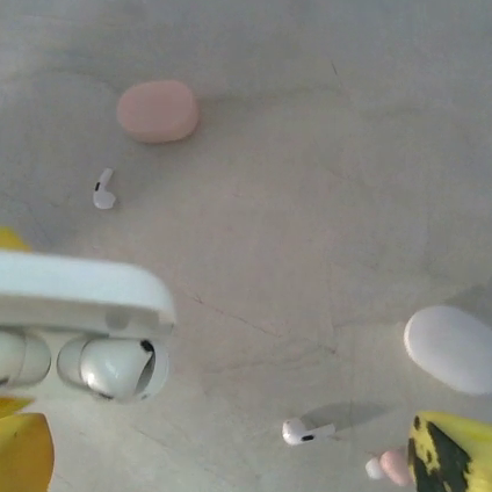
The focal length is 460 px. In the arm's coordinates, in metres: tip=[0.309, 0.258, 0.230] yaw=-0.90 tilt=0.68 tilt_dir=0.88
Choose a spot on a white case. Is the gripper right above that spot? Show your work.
White case: at (457, 349)
Spot straight below the gripper: (284, 384)
Offset right in the picture: about 0.101 m
Offset up in the picture: about 0.019 m
Picture right, in the arm's axes = (cos(yaw), sin(yaw)) = (cos(-0.90), sin(-0.90)) = (0.622, -0.783)
Picture up, in the arm's axes = (-sin(yaw), cos(yaw)) = (0.783, 0.622)
Move = offset right * picture right + offset up * picture up = 0.101 * (0.622, -0.783) + 0.019 * (0.783, 0.622) = (0.078, -0.067) m
Target = tip + move = (0.309, 0.258) + (0.078, -0.067) = (0.387, 0.191) m
Distance to move = sqrt(0.078^2 + (-0.067)^2) = 0.103 m
Lined up (within 0.02 m)? 0.103 >= 0.02, so no
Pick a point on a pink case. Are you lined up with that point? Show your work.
Pink case: at (158, 110)
Spot straight below the gripper: (284, 384)
Offset right in the picture: about -0.080 m
Offset up in the picture: about 0.191 m
Picture right, in the arm's axes = (cos(yaw), sin(yaw)) = (cos(-0.90), sin(-0.90)) = (0.622, -0.783)
Picture up, in the arm's axes = (-sin(yaw), cos(yaw)) = (0.783, 0.622)
Move = offset right * picture right + offset up * picture up = -0.080 * (0.622, -0.783) + 0.191 * (0.783, 0.622) = (0.100, 0.181) m
Target = tip + move = (0.309, 0.258) + (0.100, 0.181) = (0.409, 0.439) m
Distance to move = sqrt(0.100^2 + 0.181^2) = 0.207 m
Lined up (within 0.02 m)? 0.207 >= 0.02, so no
